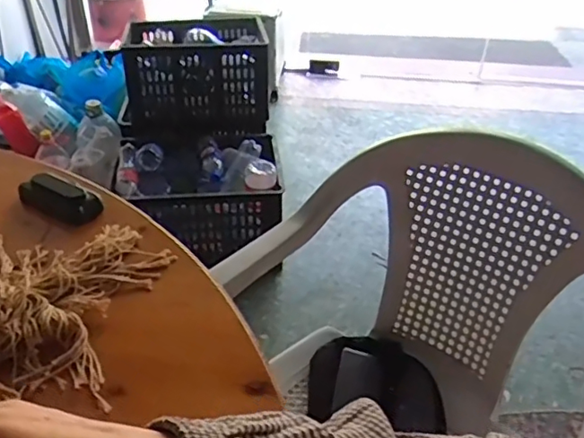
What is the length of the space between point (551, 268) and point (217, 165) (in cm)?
107.9

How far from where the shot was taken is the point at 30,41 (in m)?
2.601

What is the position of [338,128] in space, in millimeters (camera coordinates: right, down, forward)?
(199, -384, 2459)

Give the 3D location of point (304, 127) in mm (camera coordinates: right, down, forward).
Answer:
(54, -389, 2468)

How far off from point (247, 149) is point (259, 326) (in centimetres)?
51.4

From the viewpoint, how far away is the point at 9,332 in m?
0.512

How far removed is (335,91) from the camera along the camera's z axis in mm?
2708

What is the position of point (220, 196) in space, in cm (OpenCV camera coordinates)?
(-19.7, -6.3, 158.3)

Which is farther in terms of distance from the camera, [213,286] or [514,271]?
[514,271]

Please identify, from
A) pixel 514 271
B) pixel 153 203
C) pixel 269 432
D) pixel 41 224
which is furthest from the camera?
pixel 153 203

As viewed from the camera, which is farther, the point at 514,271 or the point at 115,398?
the point at 514,271

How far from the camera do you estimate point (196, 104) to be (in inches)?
70.06

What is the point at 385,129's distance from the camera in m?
2.508

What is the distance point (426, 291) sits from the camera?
96.5cm

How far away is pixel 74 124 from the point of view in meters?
2.082

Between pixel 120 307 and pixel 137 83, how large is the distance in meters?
1.328

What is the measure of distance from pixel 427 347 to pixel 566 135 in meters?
1.899

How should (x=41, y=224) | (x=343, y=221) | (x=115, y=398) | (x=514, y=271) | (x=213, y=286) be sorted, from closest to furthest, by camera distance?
1. (x=115, y=398)
2. (x=213, y=286)
3. (x=41, y=224)
4. (x=514, y=271)
5. (x=343, y=221)

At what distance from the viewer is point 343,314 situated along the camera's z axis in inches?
64.83

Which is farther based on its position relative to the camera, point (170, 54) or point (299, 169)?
point (299, 169)

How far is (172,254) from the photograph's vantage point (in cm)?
63.0

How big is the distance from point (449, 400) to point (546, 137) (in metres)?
1.864

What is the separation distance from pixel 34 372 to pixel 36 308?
65 mm
